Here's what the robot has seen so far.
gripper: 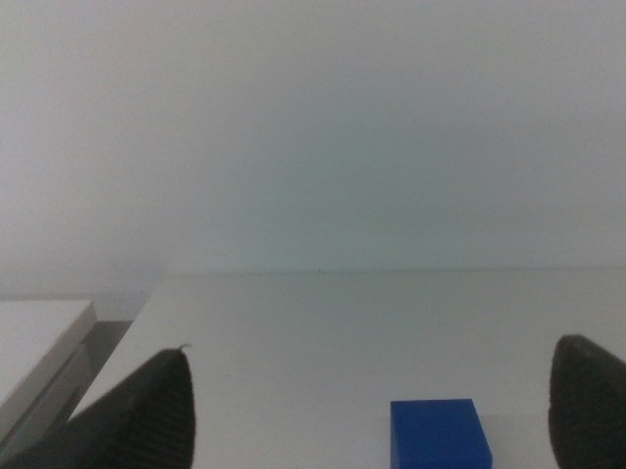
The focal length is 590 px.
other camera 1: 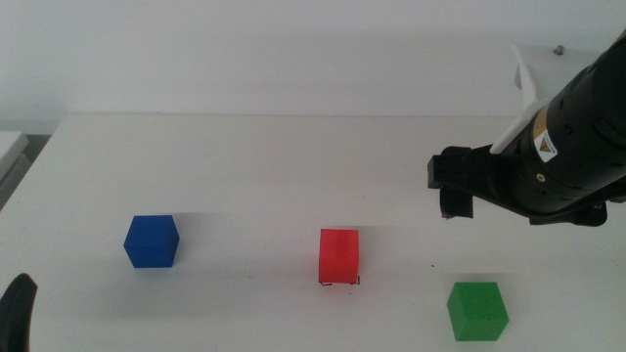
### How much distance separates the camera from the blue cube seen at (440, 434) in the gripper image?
Somewhere near 33.2 cm.

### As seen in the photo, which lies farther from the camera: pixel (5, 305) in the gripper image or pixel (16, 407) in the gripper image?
Pixel (5, 305) in the gripper image is deeper.

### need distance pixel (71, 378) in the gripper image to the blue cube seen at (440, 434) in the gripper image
36.7 cm or so.

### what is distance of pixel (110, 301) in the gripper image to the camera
68.9 cm or so.

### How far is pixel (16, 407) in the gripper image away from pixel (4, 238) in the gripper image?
That's roughly 25.7 cm.

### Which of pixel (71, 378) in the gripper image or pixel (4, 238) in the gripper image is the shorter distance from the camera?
That's pixel (71, 378) in the gripper image.

